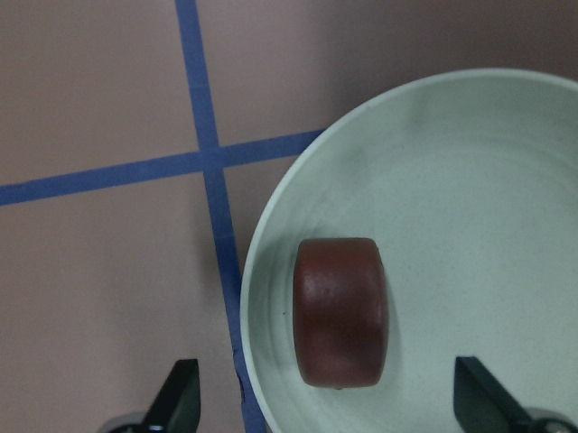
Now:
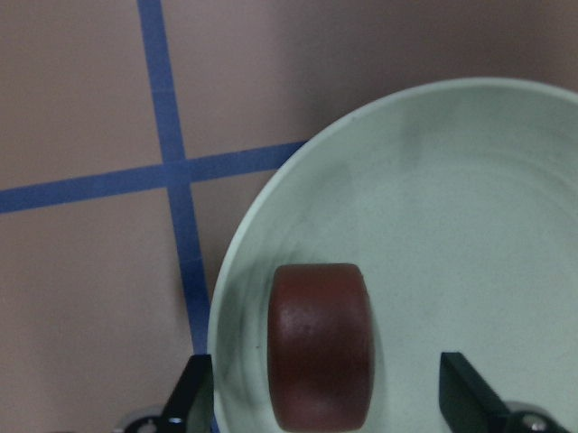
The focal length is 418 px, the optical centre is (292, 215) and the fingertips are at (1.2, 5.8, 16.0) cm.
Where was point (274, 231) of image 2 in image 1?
[298, 209]
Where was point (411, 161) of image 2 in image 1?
[422, 146]
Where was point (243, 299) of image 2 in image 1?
[271, 270]
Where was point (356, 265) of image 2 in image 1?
[372, 240]
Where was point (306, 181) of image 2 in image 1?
[326, 164]
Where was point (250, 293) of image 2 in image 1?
[277, 265]
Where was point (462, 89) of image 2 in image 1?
[468, 80]
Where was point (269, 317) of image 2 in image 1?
[294, 287]
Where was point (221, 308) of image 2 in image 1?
[252, 278]
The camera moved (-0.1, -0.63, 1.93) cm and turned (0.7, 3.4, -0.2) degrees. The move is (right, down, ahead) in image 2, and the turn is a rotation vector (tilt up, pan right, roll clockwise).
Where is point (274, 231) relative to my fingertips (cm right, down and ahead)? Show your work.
Match in image 1: (298, 209)
Lens distortion: small
Without the rotation = (298, 209) rotated by (-0.7, -3.4, 0.2) degrees = (273, 214)
Parallax in y = 214 - 231 = -17 px
Pixels from centre = 214 - 215 = -1 px
Depth = (focal length × move down - pixels from centre × move ahead) / parallax = (418 × (-0.63) - (-1) × 1.93) / (-17) = (-263.34 - (-1.93)) / (-17) = -261.41 / (-17) = 15.4 cm
Right of the camera = (x - centre x) × depth / focal length = (274 - 292) × 15.4 / 418 = -0.7 cm
Down from the camera = (y - centre y) × depth / focal length = (231 - 215) × 15.4 / 418 = 0.6 cm
From the fingertips = (right, down, depth) - fingertips = (-0.7, 0.6, 15.4) - (1.2, 5.8, 16.0) = (-1.9, -5.2, -0.6) cm
If I closed now, would that point be between the fingertips? no
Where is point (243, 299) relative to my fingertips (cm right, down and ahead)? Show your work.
Match in image 1: (271, 270)
Lens distortion: small
Without the rotation = (271, 270) rotated by (-0.7, -3.4, 0.2) degrees = (246, 275)
Parallax in y = 275 - 299 = -24 px
Pixels from centre = 275 - 215 = 60 px
Depth = (focal length × move down - pixels from centre × move ahead) / parallax = (418 × (-0.63) - 60 × 1.93) / (-24) = (-263.34 - 115.8) / (-24) = -379.14 / (-24) = 15.8 cm
Right of the camera = (x - centre x) × depth / focal length = (243 - 292) × 15.8 / 418 = -1.9 cm
Down from the camera = (y - centre y) × depth / focal length = (299 - 215) × 15.8 / 418 = 3.2 cm
From the fingertips = (right, down, depth) - fingertips = (-1.9, 3.2, 15.8) - (1.2, 5.8, 16.0) = (-3.1, -2.6, -0.2) cm
If I closed now, would that point be between the fingertips? no
